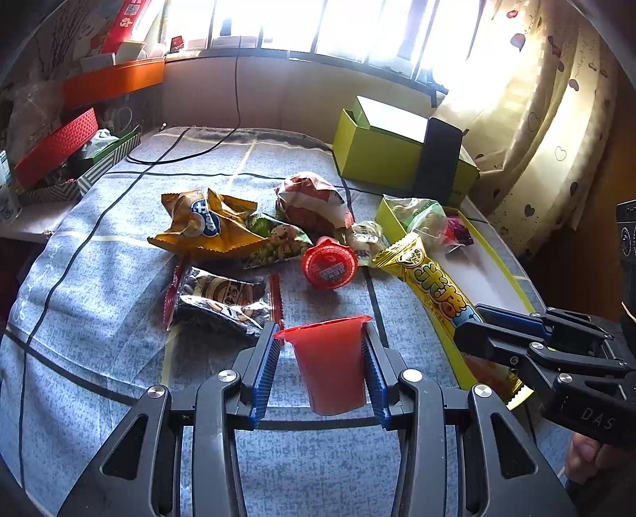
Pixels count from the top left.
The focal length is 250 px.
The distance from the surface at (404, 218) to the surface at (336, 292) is 136 mm.
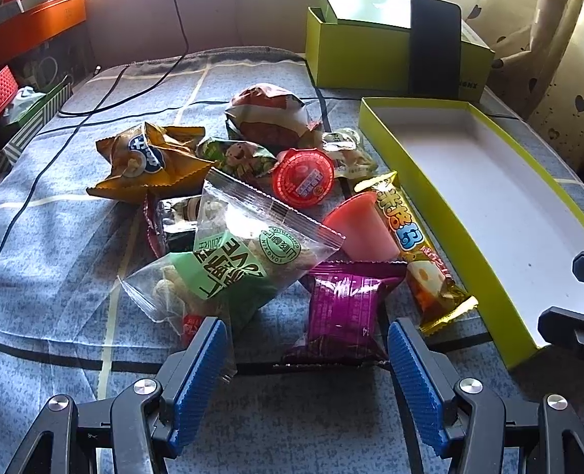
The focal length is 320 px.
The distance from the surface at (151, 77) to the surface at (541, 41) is 718 mm.
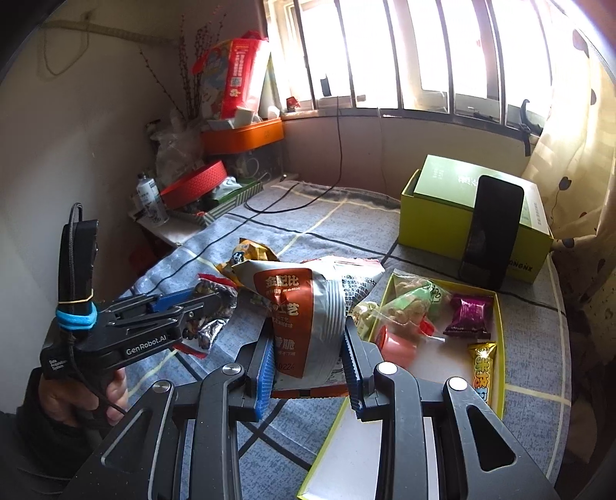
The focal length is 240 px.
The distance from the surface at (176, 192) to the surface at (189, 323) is 500 mm.
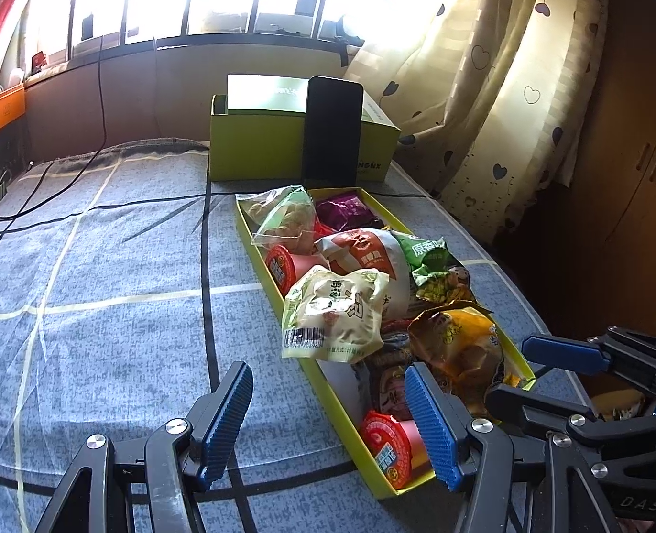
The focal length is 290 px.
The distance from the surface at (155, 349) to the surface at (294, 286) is 112 mm.
